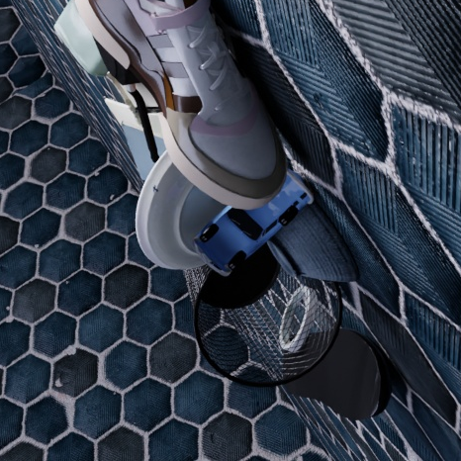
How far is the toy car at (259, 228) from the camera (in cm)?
97.1
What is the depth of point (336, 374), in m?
1.16
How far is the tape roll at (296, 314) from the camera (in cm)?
127.8
